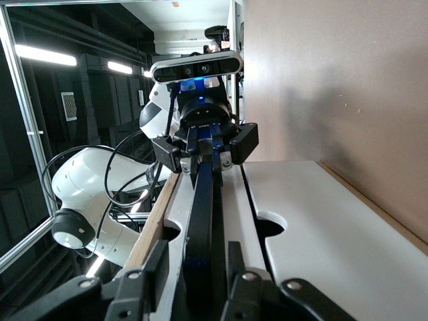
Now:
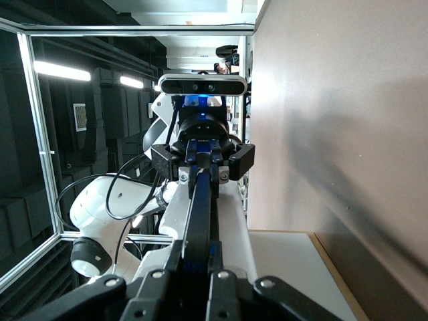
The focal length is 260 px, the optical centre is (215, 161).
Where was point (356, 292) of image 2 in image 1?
[374, 196]
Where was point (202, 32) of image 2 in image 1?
out of view
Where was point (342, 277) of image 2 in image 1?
[356, 189]
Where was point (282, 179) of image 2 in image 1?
[282, 127]
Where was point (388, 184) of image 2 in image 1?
[414, 51]
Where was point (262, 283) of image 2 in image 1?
on the gripper
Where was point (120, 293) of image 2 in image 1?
on the gripper
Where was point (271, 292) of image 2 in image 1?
on the gripper
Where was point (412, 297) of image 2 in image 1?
out of view
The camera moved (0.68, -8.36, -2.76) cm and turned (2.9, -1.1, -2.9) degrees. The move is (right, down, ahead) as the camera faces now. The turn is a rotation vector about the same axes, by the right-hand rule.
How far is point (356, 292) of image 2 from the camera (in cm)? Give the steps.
Same point in image 1: (374, 196)
Lens distortion: small
Corrected for the turn = (374, 196) rotated by (-2.9, 1.1, 2.9) degrees = (380, 218)
Disparity in y = 218 - 292 = -74 px
Pixels from centre = 218 - 161 = 57 px
Depth = (focal length × move down - pixels from centre × move ahead) / disparity = (260 × (-8.36) - 57 × (-2.76)) / (-74) = (-2173.6 - (-157.32)) / (-74) = -2016.28 / (-74) = 27.2 cm
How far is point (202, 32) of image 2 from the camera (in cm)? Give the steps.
Same point in image 1: out of view, so can't triangulate
Depth ≈ 124.2 cm
